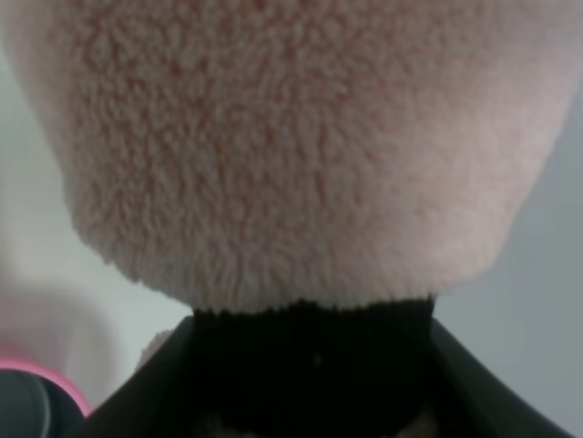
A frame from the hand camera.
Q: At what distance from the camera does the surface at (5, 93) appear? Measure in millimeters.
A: 266 mm
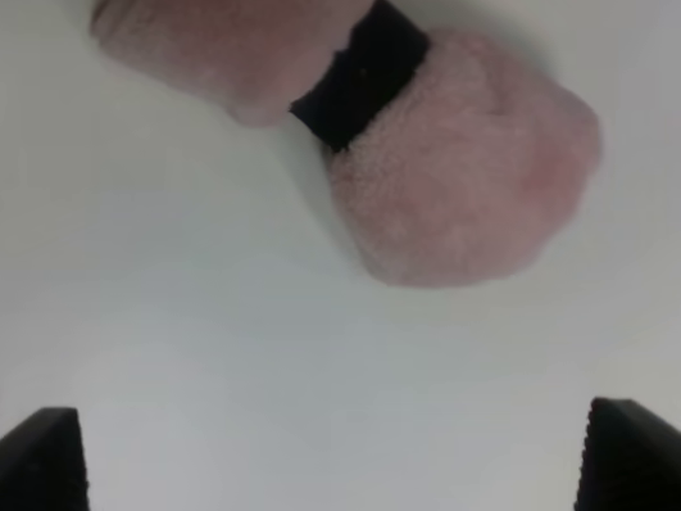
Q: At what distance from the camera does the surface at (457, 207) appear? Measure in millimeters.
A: 283 mm
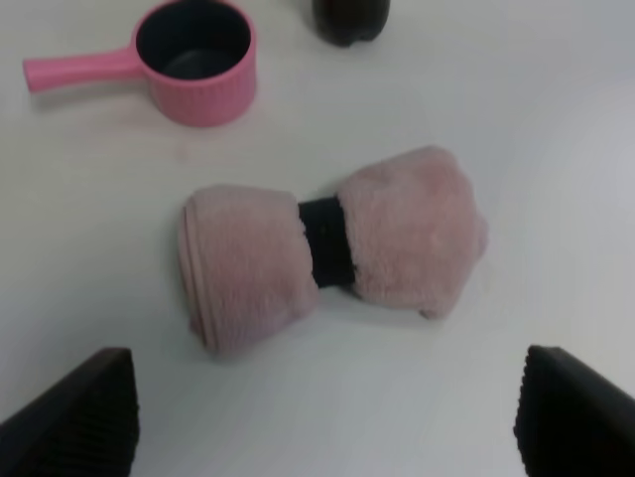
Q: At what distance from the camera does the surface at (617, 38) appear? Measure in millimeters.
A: 537 mm
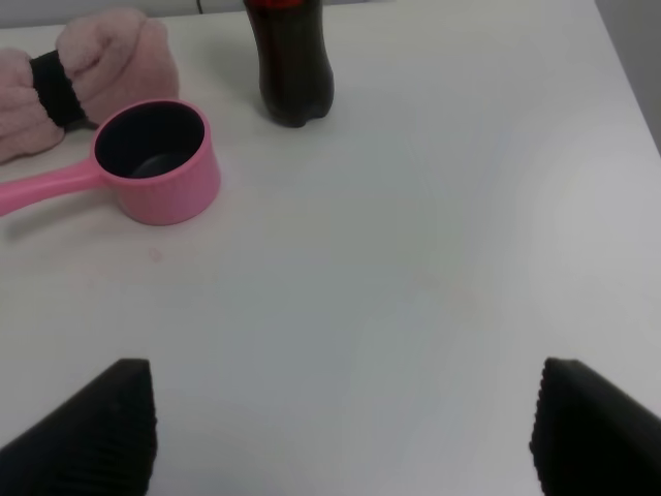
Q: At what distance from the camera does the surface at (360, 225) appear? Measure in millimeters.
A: 482 mm
